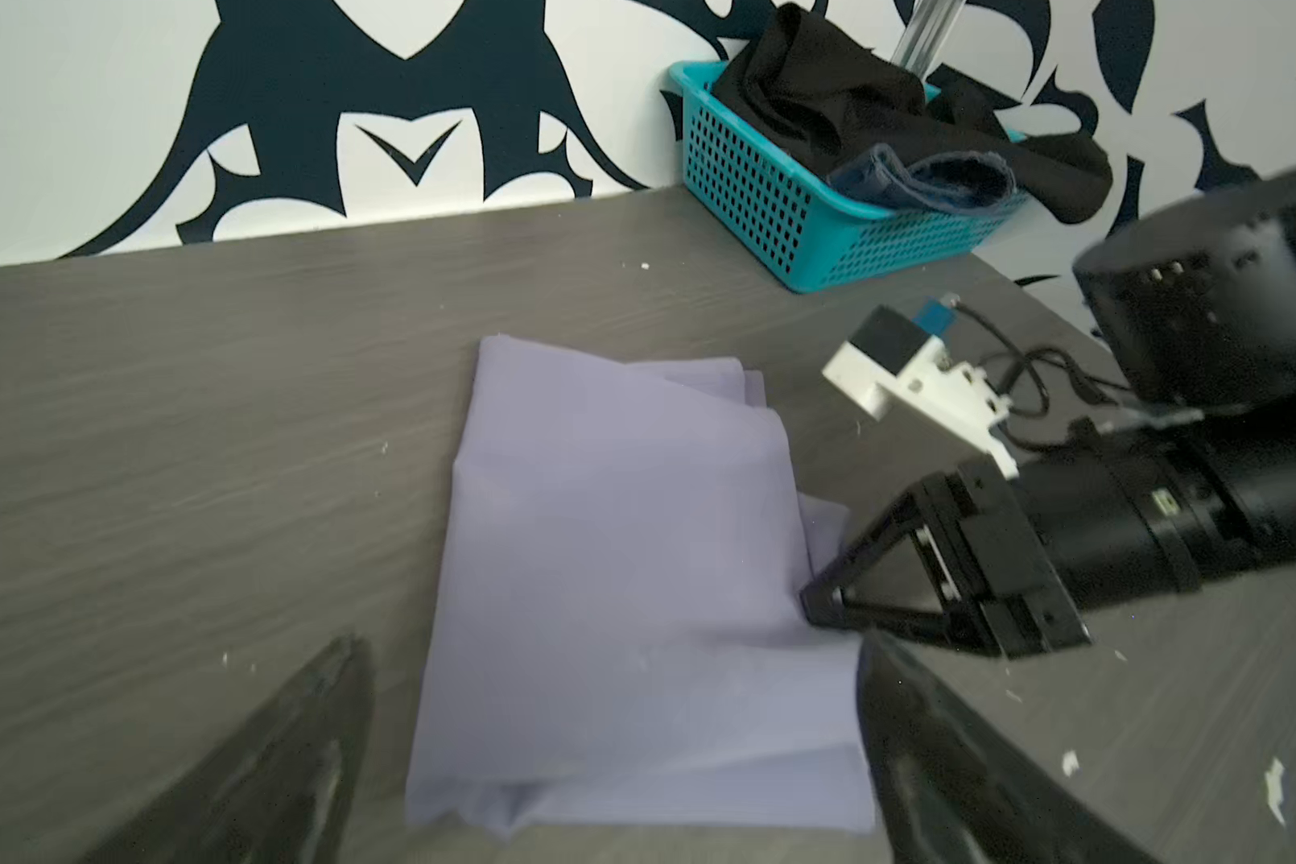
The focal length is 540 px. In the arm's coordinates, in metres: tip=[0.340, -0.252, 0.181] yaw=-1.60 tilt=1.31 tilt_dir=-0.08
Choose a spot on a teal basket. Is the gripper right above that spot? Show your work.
Teal basket: at (820, 237)
Going straight down, the gripper lands at: (524, 849)
Offset right in the image ≈ 0.194 m
Offset up in the image ≈ 0.348 m
Image right, in the arm's axes = (cos(yaw), sin(yaw)) = (cos(-1.60), sin(-1.60)) = (-0.029, -1.000)
Image up, in the arm's axes = (-sin(yaw), cos(yaw)) = (1.000, -0.029)
Move = offset right × image right + offset up × image up = 0.194 × (-0.029, -1.000) + 0.348 × (1.000, -0.029) = (0.342, -0.204) m
New position = tip + move = (0.340, -0.252) + (0.342, -0.204) = (0.682, -0.456) m
Length of the move = √(0.342² + (-0.204)²) = 0.398 m
Lined up (within 0.02 m)? 0.398 ≥ 0.02, so no
